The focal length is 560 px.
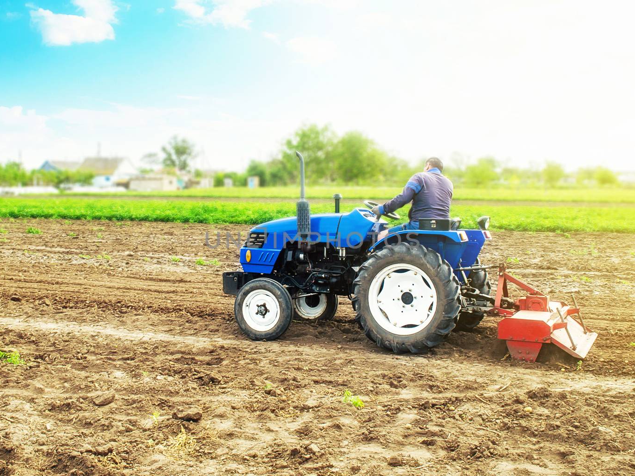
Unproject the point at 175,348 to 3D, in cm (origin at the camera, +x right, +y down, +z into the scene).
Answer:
(-139, 108, 551)

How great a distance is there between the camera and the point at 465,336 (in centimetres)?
593

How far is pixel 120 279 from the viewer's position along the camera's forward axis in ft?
30.0

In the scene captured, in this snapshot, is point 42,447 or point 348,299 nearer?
point 42,447

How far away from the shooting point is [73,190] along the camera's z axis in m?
72.6

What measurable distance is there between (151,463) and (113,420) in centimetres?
68

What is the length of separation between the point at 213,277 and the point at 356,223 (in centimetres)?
443

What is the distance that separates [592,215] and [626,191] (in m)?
49.2

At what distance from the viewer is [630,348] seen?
5506 millimetres

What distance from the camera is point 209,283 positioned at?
8.82 m

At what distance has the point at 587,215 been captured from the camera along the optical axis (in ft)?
67.8

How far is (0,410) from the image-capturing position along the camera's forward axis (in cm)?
403

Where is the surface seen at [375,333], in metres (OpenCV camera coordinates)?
(0.54, 0.88, 5.25)

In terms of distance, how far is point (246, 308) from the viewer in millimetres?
5820

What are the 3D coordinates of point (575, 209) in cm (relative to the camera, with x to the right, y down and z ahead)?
(1097, -120, 2410)

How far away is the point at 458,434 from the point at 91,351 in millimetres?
3550

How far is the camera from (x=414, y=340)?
514cm

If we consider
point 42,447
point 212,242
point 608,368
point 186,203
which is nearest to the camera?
point 42,447

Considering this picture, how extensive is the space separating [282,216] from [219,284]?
872 centimetres

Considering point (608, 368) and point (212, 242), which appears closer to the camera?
point (608, 368)

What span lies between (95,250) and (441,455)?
34.0 feet

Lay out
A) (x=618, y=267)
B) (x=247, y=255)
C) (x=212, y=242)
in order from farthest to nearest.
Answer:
(x=212, y=242) → (x=618, y=267) → (x=247, y=255)

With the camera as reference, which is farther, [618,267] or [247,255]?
[618,267]
